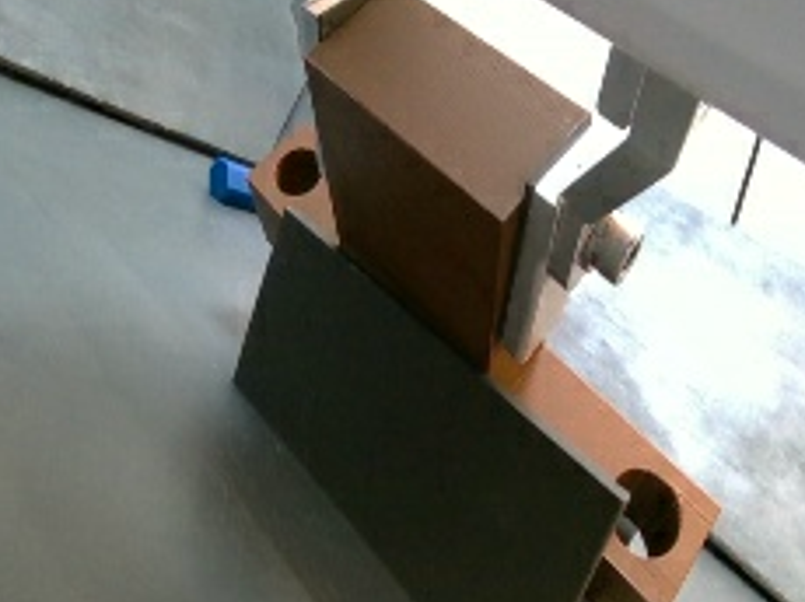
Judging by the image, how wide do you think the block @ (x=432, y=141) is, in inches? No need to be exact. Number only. 2
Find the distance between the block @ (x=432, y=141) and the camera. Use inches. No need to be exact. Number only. 5
